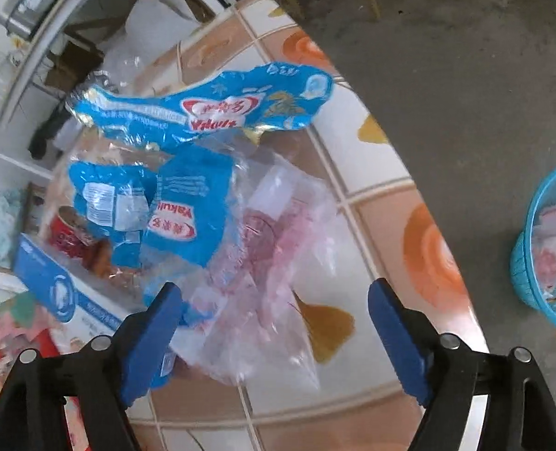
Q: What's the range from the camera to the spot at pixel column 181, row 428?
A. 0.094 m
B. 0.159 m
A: B
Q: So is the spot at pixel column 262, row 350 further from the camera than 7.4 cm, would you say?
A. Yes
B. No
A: A
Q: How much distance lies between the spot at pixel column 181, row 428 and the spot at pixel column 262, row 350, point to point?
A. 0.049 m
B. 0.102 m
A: B
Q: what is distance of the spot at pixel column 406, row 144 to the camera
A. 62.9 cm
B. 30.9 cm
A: A
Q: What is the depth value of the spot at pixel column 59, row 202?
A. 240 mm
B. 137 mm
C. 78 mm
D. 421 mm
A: D
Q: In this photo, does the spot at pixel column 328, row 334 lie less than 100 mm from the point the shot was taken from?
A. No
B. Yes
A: A
